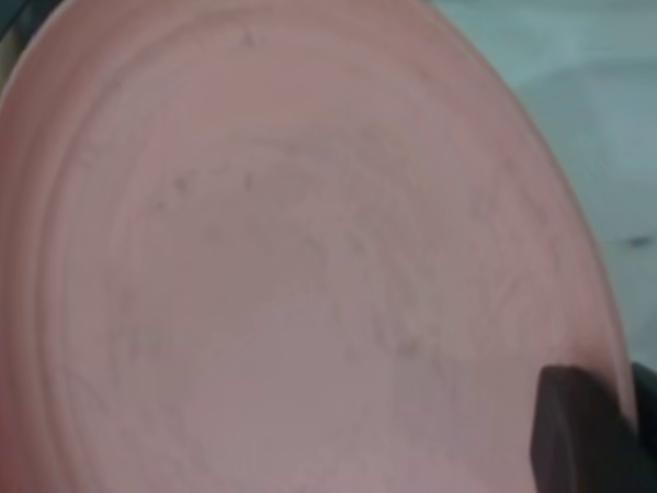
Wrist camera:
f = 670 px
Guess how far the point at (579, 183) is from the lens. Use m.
0.250 m
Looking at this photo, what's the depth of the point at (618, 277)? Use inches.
9.3 in
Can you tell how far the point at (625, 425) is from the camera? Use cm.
10.2 cm
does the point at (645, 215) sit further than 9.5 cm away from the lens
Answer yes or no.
yes
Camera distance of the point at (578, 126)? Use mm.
252 mm
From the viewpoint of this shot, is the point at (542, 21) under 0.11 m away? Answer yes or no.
no
